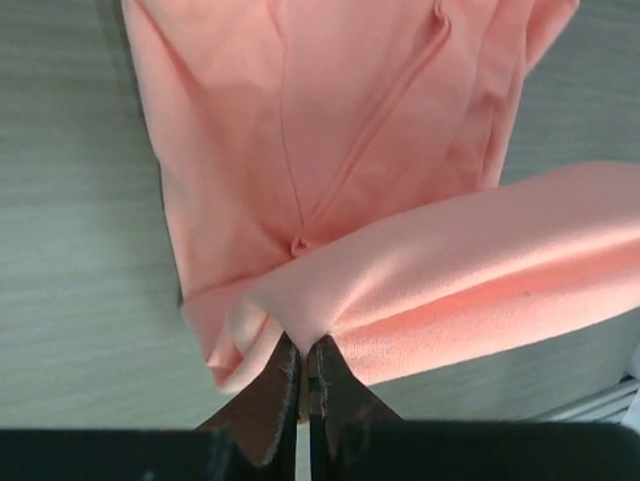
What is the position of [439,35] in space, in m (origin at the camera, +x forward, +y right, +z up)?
(0.273, 0.061, 0.105)

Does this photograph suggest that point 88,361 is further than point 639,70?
No

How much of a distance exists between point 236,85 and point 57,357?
160 millimetres

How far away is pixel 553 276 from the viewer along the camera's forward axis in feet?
0.610

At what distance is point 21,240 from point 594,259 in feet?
0.768

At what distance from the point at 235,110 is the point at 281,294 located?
121 millimetres

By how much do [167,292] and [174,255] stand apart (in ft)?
0.073

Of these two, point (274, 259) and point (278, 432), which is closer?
point (278, 432)

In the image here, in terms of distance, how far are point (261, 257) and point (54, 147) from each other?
10.8cm

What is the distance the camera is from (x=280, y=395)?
0.092 m

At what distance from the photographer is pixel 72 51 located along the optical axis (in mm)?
206

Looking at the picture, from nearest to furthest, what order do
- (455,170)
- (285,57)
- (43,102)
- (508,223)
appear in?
1. (508,223)
2. (43,102)
3. (285,57)
4. (455,170)

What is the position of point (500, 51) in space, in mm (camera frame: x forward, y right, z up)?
(290, 99, 103)

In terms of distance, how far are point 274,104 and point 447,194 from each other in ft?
0.412

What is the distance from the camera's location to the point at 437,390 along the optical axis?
447 millimetres

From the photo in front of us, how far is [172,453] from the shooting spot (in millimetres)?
32

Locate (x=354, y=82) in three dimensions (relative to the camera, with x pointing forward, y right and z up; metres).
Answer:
(0.267, 0.017, 0.079)

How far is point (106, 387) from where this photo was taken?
10.94 inches

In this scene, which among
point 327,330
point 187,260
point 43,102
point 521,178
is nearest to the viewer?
point 327,330

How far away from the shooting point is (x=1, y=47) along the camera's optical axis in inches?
7.65

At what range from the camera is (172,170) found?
0.234m

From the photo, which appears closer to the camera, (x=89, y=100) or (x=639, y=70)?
(x=89, y=100)

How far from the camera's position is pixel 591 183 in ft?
0.643
